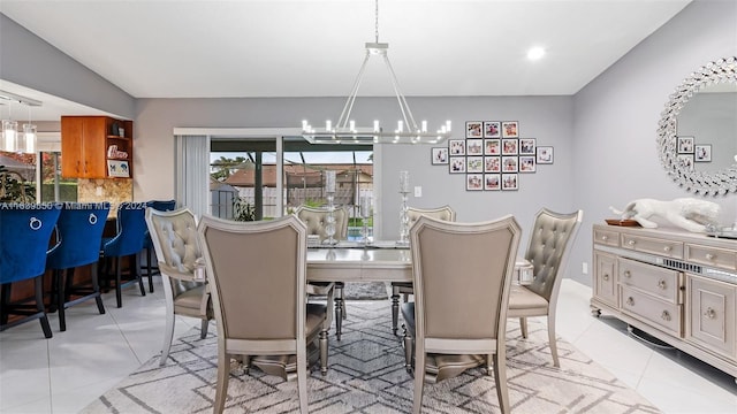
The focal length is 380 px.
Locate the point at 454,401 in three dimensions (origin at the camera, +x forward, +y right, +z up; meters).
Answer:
(1.99, 0.45, -1.03)

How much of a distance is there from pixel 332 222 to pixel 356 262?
58 cm

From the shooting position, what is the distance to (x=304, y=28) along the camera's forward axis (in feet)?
11.4

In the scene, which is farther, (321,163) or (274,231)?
(321,163)

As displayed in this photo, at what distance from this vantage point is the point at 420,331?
1763mm

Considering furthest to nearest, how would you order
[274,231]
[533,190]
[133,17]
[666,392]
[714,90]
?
[533,190], [133,17], [714,90], [666,392], [274,231]

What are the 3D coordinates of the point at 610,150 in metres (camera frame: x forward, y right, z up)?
(3.97, 2.54, 0.60)

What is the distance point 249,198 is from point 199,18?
7.98ft

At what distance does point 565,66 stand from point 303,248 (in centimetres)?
381

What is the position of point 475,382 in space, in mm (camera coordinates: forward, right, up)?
(2217, 624, -1029)

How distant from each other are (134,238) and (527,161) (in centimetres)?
465

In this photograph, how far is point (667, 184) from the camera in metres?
3.17

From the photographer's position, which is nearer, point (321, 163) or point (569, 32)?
point (569, 32)

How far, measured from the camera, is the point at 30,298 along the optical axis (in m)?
3.31

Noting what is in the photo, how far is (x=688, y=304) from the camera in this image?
7.83ft

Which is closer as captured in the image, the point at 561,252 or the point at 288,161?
the point at 561,252

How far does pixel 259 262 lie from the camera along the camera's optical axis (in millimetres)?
1699

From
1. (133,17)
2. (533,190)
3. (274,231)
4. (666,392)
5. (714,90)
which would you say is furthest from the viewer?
(533,190)

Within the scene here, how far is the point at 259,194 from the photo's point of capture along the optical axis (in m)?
5.21

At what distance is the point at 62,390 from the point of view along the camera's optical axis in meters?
2.12

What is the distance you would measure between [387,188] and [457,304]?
10.8 ft

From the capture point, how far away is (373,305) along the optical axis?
152 inches

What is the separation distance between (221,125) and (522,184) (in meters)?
3.99
